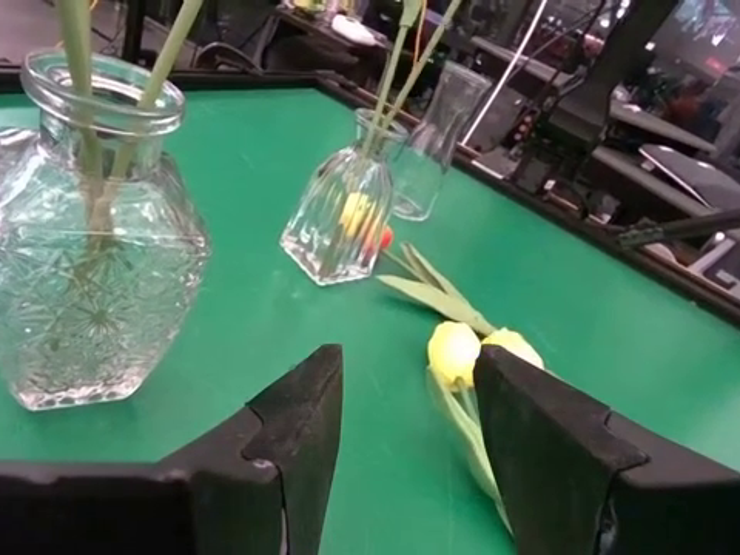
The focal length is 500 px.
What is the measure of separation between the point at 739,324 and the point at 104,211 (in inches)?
29.57

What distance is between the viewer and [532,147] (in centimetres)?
69.4

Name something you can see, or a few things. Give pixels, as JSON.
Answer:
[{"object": "cut-glass vase", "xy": [87, 253]}]

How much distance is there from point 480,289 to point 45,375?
0.340 m

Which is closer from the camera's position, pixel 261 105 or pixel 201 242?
pixel 201 242

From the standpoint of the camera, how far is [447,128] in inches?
18.63

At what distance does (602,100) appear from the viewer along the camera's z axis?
0.618 meters

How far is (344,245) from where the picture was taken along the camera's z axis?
34.3cm

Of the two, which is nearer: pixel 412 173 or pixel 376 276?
pixel 376 276

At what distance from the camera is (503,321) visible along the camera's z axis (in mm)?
407

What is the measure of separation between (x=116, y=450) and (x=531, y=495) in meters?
0.172

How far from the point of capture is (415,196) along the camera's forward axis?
1.627 feet

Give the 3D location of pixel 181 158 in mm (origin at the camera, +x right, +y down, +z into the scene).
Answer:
(-158, -100, 410)

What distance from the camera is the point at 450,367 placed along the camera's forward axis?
0.287m

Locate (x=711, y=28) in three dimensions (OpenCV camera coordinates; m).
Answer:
(0.811, -0.593, 1.221)

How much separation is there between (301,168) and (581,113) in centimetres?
37.0

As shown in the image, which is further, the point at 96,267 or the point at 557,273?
the point at 557,273

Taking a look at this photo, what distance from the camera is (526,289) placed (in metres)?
0.479
